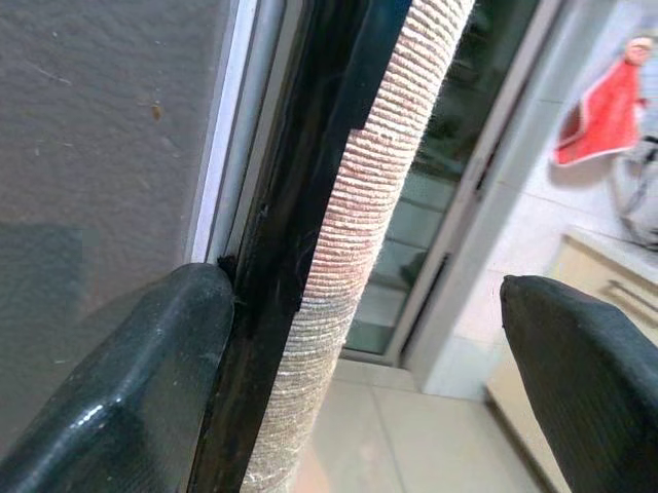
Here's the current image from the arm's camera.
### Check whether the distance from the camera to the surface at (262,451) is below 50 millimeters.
nope

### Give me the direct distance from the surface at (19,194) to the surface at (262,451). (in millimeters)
around 83 millimeters

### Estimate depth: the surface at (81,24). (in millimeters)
around 77 millimeters

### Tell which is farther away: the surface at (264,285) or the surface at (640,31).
the surface at (640,31)

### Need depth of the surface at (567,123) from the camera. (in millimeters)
around 1123 millimeters

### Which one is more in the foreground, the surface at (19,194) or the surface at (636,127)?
the surface at (19,194)

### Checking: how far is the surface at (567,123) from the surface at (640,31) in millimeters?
around 251 millimeters

